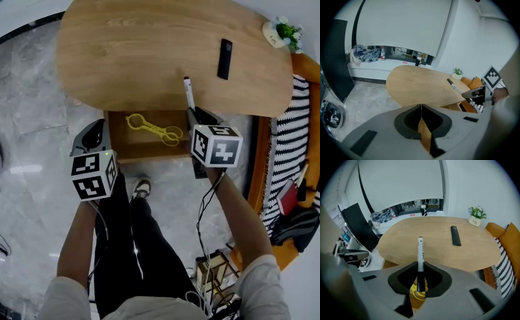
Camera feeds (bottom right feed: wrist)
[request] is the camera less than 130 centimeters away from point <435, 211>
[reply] Yes.
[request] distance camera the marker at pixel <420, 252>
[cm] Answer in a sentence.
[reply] The marker at pixel <420, 252> appears at a camera distance of 13 centimeters.
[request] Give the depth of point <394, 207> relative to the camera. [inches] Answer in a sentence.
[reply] The estimated depth of point <394, 207> from the camera is 30 inches.
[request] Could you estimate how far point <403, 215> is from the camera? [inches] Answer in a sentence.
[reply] Point <403, 215> sits 35 inches from the camera.
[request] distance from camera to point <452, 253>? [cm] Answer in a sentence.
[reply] Looking through the camera, point <452, 253> is about 17 centimeters away.
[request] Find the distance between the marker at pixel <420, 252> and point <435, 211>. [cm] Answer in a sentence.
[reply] The marker at pixel <420, 252> and point <435, 211> are 90 centimeters apart.
